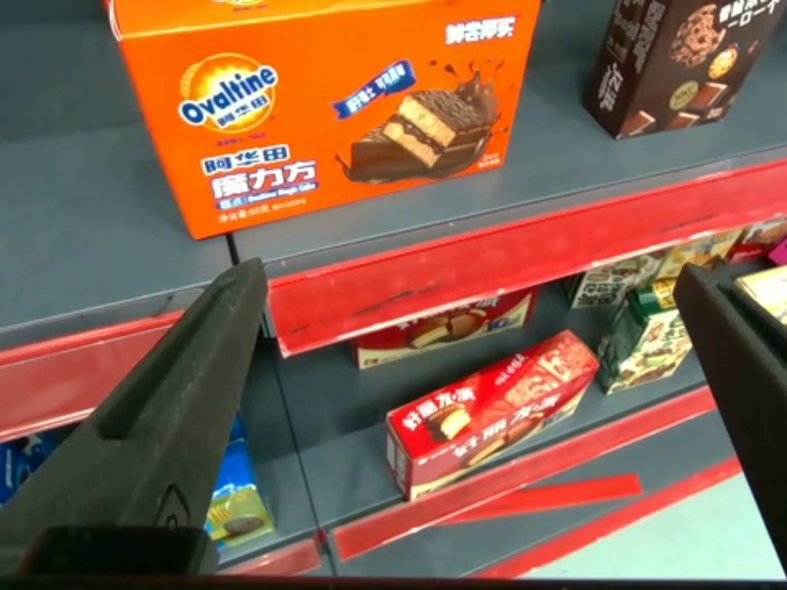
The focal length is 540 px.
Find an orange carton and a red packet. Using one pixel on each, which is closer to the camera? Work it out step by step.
Orange carton: at (325, 107), depth ≈ 23.2 cm
Red packet: at (489, 410), depth ≈ 52.6 cm
Compare the depths: 23.2 < 52.6
Answer: orange carton
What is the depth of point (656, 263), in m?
0.687
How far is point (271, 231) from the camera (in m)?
0.258
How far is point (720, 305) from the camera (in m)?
0.104
